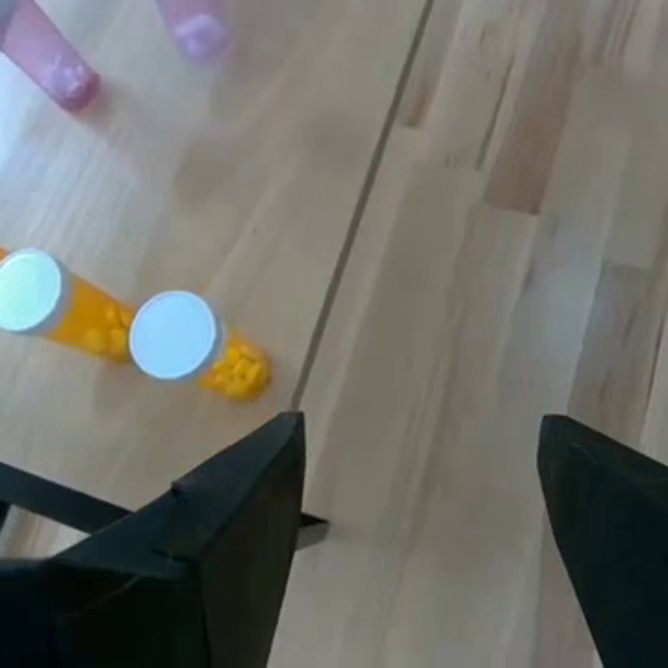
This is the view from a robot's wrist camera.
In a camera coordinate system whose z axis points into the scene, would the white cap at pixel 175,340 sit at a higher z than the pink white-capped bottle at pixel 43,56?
no
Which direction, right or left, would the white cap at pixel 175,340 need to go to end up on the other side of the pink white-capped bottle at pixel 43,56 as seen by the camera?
left
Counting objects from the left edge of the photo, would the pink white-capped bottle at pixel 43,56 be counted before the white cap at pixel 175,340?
yes
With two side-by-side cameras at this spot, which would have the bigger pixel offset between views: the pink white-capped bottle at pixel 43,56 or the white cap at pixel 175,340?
the white cap
